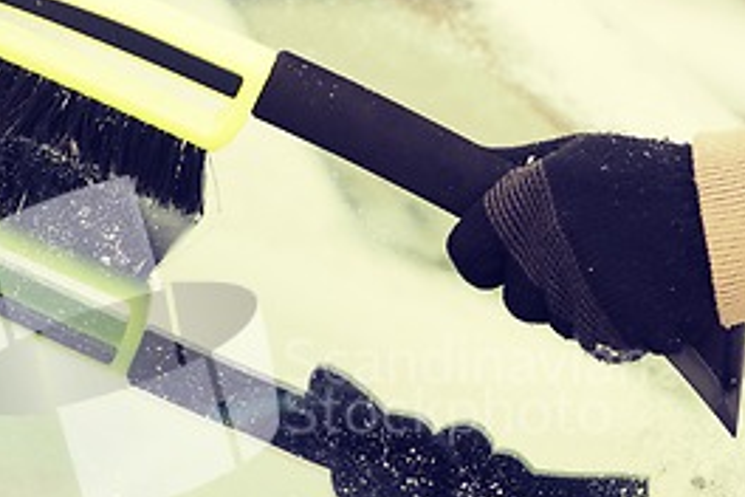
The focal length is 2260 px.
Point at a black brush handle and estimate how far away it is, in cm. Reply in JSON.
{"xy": [447, 182], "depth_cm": 93.9}
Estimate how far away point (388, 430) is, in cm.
96.2
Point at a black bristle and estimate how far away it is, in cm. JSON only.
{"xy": [4, 128], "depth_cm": 99.4}
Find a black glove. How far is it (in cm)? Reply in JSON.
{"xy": [596, 244], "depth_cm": 92.0}
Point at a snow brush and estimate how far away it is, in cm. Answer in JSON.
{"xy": [136, 111], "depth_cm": 96.8}
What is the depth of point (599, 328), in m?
0.935
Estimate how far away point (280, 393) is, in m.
0.965
